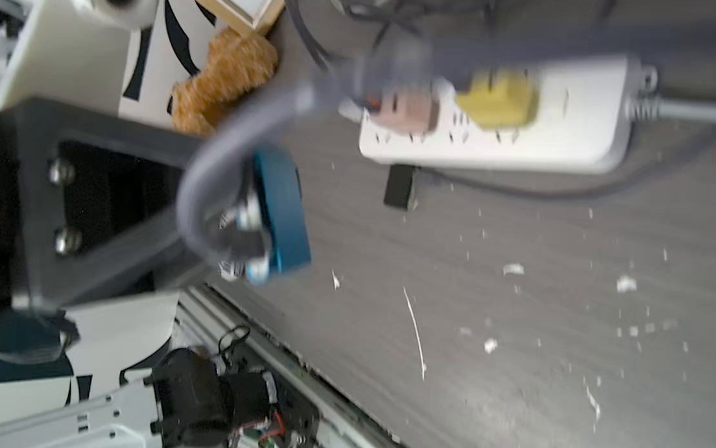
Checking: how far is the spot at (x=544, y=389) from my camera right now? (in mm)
323 mm.

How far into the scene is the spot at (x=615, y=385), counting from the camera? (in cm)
29.1 cm.

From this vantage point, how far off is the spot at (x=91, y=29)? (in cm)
17.0 cm.

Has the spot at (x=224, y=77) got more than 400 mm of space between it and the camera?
Yes.

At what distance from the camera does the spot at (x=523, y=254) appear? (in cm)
34.4 cm.

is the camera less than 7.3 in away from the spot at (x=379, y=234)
No.

